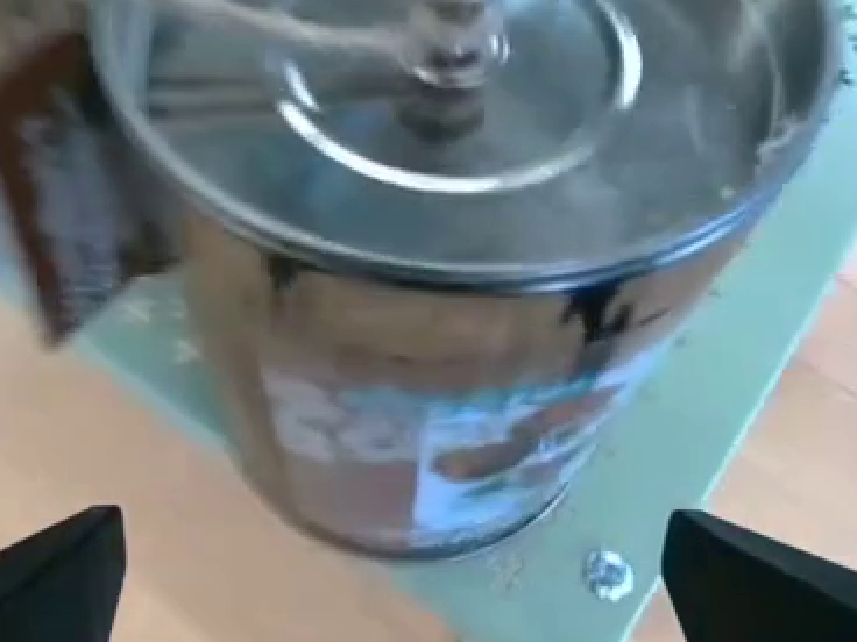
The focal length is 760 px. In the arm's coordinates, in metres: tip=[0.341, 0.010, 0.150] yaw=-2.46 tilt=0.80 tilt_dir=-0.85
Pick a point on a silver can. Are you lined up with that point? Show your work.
Silver can: at (518, 291)
Going straight down, the gripper lands at: (396, 591)
Error right in the picture ~ 0.009 m
Error up in the picture ~ 0.011 m
Picture right, in the arm's axes = (cos(yaw), sin(yaw)) = (cos(-2.46), sin(-2.46)) = (-0.777, -0.630)
Picture up, in the arm's axes = (-sin(yaw), cos(yaw)) = (0.630, -0.777)
Move = error right * picture right + error up * picture up = 0.009 * (-0.777, -0.630) + 0.011 * (0.630, -0.777) = (0.000, -0.014) m
Goal = tip + move = (0.341, 0.010) + (0.000, -0.014) = (0.341, -0.004) m
Distance to move = sqrt(0.000**2 + (-0.014)**2) = 0.014 m
Lined up (within 0.02 m)? 0.014 < 0.02, so yes
